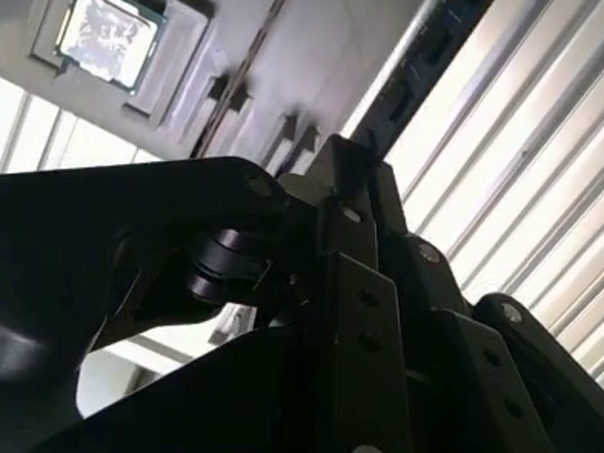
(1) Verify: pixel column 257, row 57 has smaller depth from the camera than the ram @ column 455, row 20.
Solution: No
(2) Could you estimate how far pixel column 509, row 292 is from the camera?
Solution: ~319 mm
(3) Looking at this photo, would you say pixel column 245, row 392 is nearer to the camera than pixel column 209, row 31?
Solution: Yes
